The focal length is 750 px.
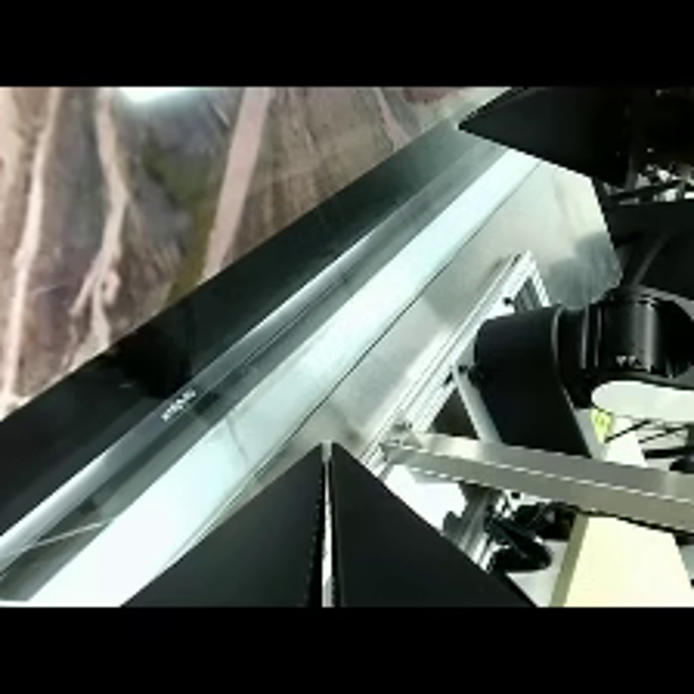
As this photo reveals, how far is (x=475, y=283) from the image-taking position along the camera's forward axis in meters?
0.725

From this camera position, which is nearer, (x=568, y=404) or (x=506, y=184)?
(x=568, y=404)

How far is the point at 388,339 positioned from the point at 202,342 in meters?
0.184

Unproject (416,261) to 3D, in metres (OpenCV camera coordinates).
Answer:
(0.080, -0.083, 0.637)

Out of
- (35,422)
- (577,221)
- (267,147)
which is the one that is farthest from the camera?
(577,221)

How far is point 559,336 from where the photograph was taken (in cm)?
60.5

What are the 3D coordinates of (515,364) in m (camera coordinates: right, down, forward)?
(0.159, 0.004, 0.614)

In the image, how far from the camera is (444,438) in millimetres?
492

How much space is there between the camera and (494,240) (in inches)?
30.67

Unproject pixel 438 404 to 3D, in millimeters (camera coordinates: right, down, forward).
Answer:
(90, 35, 581)

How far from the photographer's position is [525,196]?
0.868 metres

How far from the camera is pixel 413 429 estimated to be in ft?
1.716

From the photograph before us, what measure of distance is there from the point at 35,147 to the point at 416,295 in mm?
351

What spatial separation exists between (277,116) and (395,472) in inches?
10.22

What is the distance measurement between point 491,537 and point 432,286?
8.64 inches

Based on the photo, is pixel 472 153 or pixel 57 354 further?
pixel 472 153

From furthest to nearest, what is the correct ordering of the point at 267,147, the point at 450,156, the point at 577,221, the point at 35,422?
the point at 577,221 → the point at 450,156 → the point at 267,147 → the point at 35,422

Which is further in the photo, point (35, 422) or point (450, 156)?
point (450, 156)

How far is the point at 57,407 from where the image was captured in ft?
1.150

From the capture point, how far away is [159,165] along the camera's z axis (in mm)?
417

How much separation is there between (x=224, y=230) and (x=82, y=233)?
0.348 ft

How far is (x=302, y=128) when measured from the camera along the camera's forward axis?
21.04 inches

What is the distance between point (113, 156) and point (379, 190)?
0.906ft
